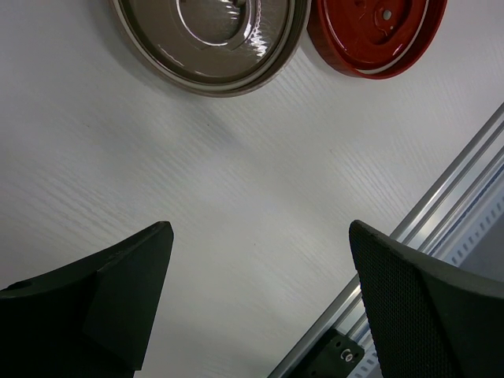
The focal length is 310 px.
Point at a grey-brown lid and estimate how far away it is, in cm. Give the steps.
Location: (217, 47)
Edges: (135, 48), (295, 48)
Size in pixels = 295 − 135 = 160 px
True size ≈ 9.6 cm
Distance = focal length × true size ÷ size in pixels = 310 × 9.6 ÷ 160 = 18.6 cm
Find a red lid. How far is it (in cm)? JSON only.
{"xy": [366, 38], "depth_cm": 22.3}
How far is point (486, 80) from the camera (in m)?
0.304
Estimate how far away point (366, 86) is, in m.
0.246
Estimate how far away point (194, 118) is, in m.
0.199
